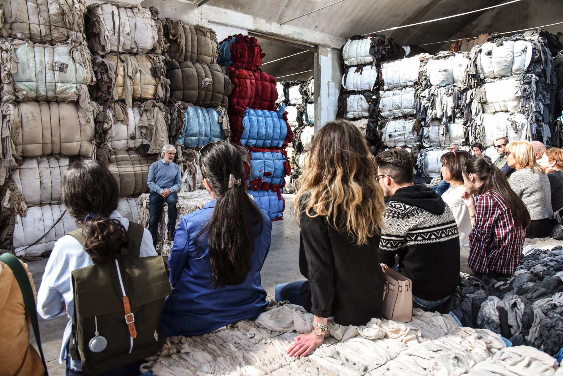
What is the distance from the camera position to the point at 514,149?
4141 mm

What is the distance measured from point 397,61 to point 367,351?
822 cm

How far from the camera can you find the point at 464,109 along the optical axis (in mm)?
7738

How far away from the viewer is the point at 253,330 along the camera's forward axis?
2.05m

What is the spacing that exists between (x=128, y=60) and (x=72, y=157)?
1493mm

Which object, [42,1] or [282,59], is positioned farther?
[282,59]

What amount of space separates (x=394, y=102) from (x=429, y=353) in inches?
312

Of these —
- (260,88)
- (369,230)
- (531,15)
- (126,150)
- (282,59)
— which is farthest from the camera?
(282,59)

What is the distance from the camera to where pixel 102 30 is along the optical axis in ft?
17.3

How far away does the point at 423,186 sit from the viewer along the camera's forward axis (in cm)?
226

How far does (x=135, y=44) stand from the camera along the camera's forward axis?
18.2 feet

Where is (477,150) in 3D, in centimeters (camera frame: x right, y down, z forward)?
(319, -61, 665)

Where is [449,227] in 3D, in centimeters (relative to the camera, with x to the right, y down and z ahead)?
(92, 21, 223)

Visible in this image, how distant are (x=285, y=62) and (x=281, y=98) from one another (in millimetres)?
2465

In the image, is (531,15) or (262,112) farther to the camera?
(531,15)

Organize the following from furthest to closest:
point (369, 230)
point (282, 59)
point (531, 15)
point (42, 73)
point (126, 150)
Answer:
point (282, 59) > point (531, 15) > point (126, 150) > point (42, 73) > point (369, 230)

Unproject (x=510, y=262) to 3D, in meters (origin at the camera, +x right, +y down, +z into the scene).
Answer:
(1.57, 0.51, 2.80)

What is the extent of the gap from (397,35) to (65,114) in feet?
27.4

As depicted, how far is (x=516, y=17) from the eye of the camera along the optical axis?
34.0 ft

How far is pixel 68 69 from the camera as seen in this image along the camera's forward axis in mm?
4914

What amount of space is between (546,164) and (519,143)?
2.55ft

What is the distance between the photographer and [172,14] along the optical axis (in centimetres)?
659

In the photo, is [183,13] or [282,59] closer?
[183,13]
